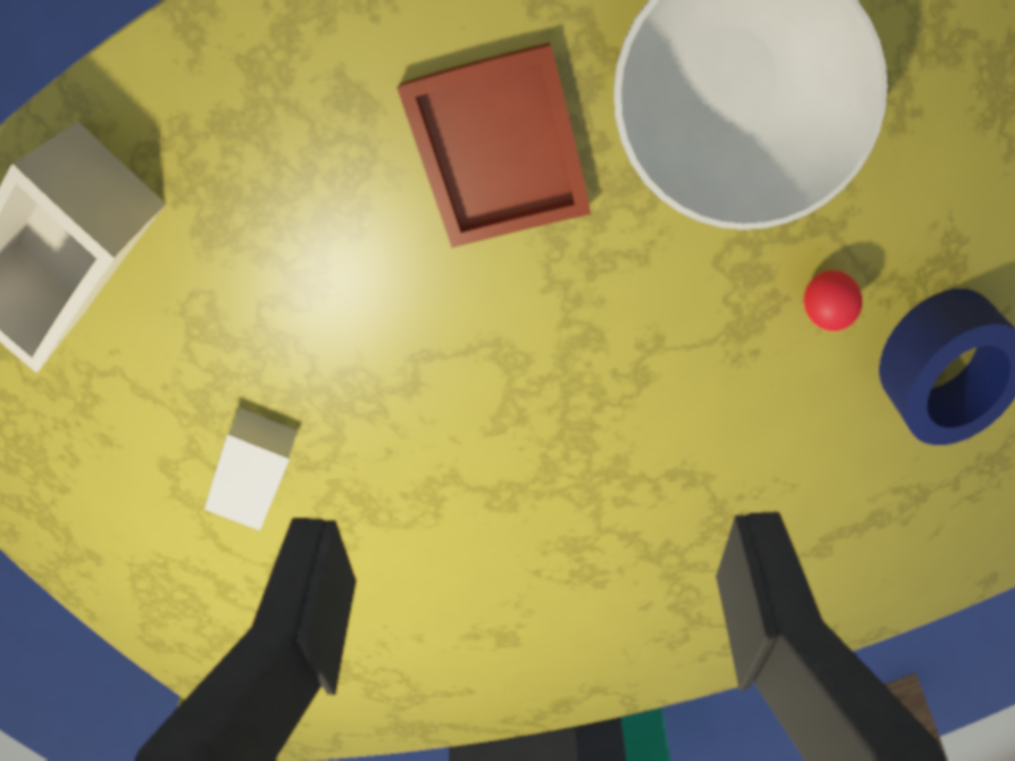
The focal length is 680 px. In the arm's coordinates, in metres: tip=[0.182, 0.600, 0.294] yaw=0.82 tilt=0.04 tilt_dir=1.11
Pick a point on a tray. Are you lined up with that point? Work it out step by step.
Tray: pixel (497, 145)
Spot straight below the gripper: (511, 143)
Error right in the picture ≈ -0.008 m
Error up in the picture ≈ 0.000 m
Picture right, in the arm's axes = (cos(yaw), sin(yaw)) = (cos(0.82), sin(0.82)) = (0.682, 0.731)
Picture up, in the arm's axes = (-sin(yaw), cos(yaw)) = (-0.731, 0.682)
Move = error right × picture right + error up × picture up = -0.008 × (0.682, 0.731) + 0.000 × (-0.731, 0.682) = (-0.005, -0.006) m
Goal = tip + move = (0.182, 0.600) + (-0.005, -0.006) = (0.177, 0.594) m
Distance to move = √((-0.005)² + (-0.006)²) = 0.008 m
Lined up (within 0.02 m)? 0.008 < 0.02, so yes
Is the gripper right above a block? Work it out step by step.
Block: pixel (251, 468)
Spot straight below the gripper: (511, 143)
Error right in the picture ≈ -0.197 m
Error up in the picture ≈ -0.214 m
Picture right, in the arm's axes = (cos(yaw), sin(yaw)) = (cos(0.82), sin(0.82)) = (0.682, 0.731)
Picture up, in the arm's axes = (-sin(yaw), cos(yaw)) = (-0.731, 0.682)
Move = error right × picture right + error up × picture up = -0.197 × (0.682, 0.731) + (-0.214) × (-0.731, 0.682) = (0.022, -0.290) m
Goal = tip + move = (0.182, 0.600) + (0.022, -0.290) = (0.204, 0.310) m
Distance to move = √(0.022² + (-0.290)²) = 0.291 m
Lined up (within 0.02 m)? 0.291 ≥ 0.02, so no
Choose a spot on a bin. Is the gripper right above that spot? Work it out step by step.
Bin: pixel (40, 256)
Spot straight below the gripper: (511, 143)
Error right in the picture ≈ -0.325 m
Error up in the picture ≈ -0.040 m
Picture right, in the arm's axes = (cos(yaw), sin(yaw)) = (cos(0.82), sin(0.82)) = (0.682, 0.731)
Picture up, in the arm's axes = (-sin(yaw), cos(yaw)) = (-0.731, 0.682)
Move = error right × picture right + error up × picture up = -0.325 × (0.682, 0.731) + (-0.040) × (-0.731, 0.682) = (-0.192, -0.265) m
Goal = tip + move = (0.182, 0.600) + (-0.192, -0.265) = (-0.010, 0.335) m
Distance to move = √((-0.192)² + (-0.265)²) = 0.327 m
Lined up (within 0.02 m)? 0.327 ≥ 0.02, so no
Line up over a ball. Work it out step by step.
Ball: pixel (833, 300)
Spot straight below the gripper: (511, 143)
Error right in the picture ≈ 0.194 m
Error up in the picture ≈ -0.087 m
Picture right, in the arm's axes = (cos(yaw), sin(yaw)) = (cos(0.82), sin(0.82)) = (0.682, 0.731)
Picture up, in the arm's axes = (-sin(yaw), cos(yaw)) = (-0.731, 0.682)
Move = error right × picture right + error up × picture up = 0.194 × (0.682, 0.731) + (-0.087) × (-0.731, 0.682) = (0.196, 0.082) m
Goal = tip + move = (0.182, 0.600) + (0.196, 0.082) = (0.378, 0.682) m
Distance to move = √(0.196² + 0.082²) = 0.212 m
Already lined up (within 0.02 m)? 0.212 ≥ 0.02, so no
